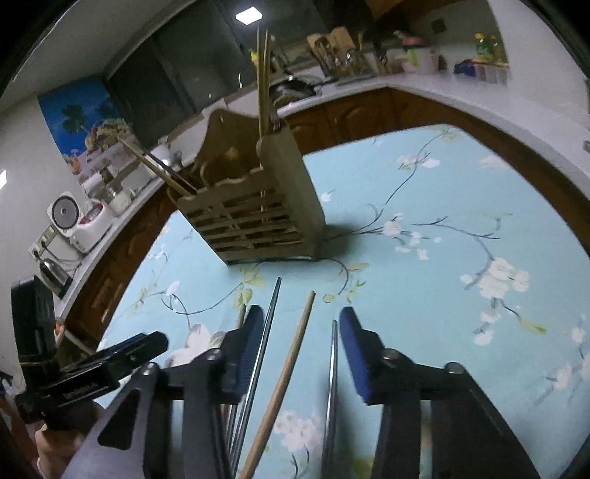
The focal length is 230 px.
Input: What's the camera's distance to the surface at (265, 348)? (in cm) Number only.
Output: 18.4
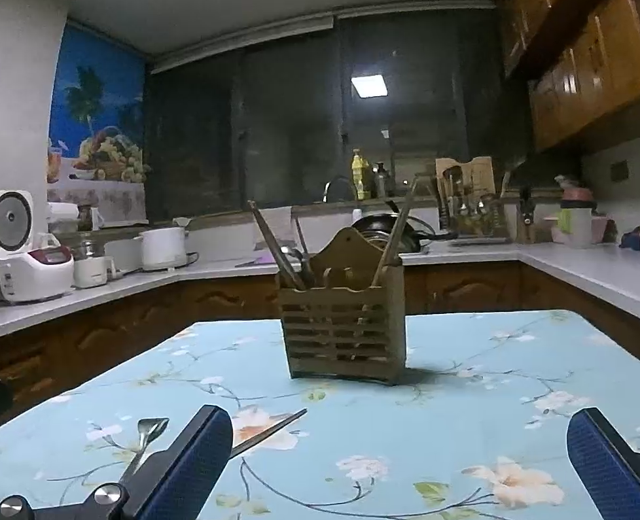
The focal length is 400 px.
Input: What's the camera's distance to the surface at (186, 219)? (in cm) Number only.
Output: 217.1
